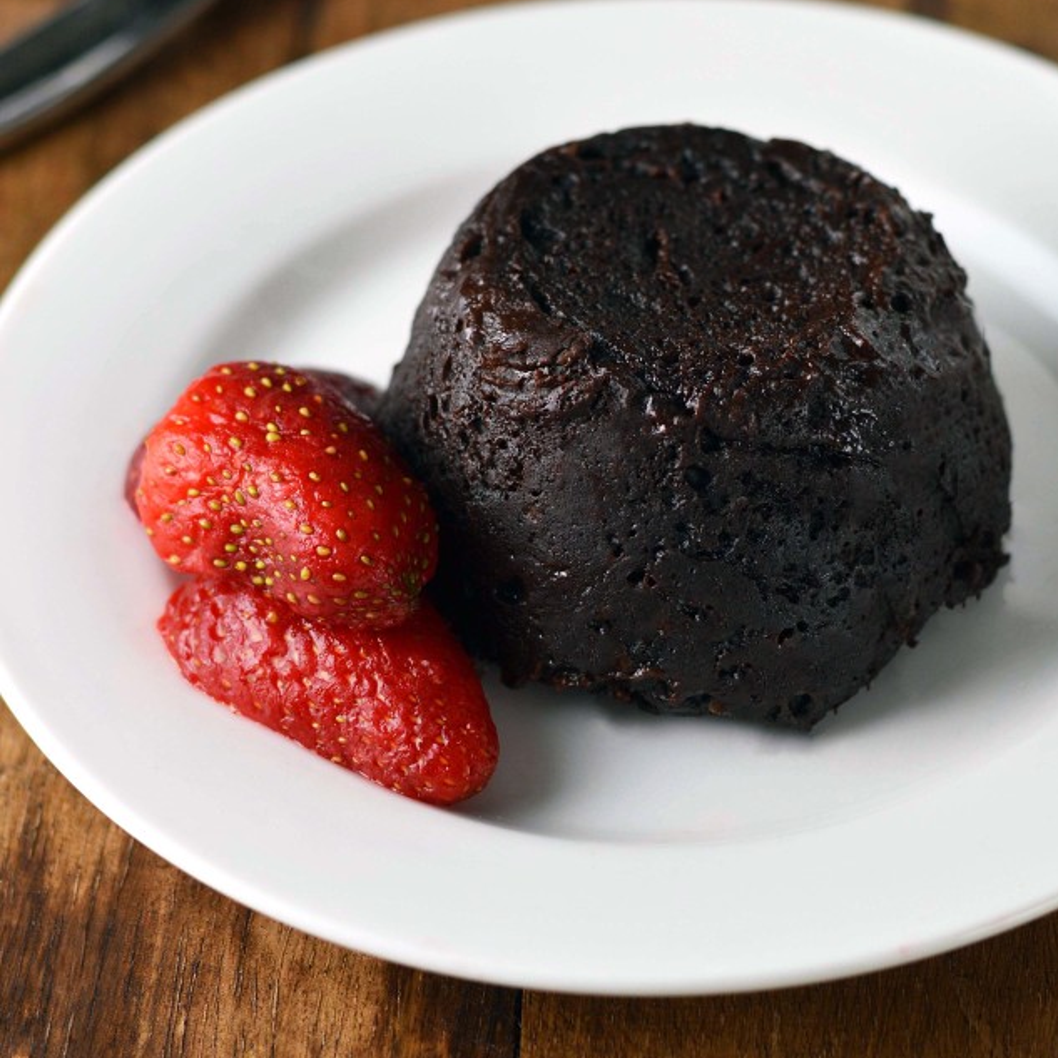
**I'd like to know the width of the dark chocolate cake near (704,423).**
2.9 inches.

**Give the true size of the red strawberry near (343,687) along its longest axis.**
1.6 inches.

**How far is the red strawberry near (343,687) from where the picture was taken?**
12.9 inches.

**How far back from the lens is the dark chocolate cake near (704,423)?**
13.1 inches.

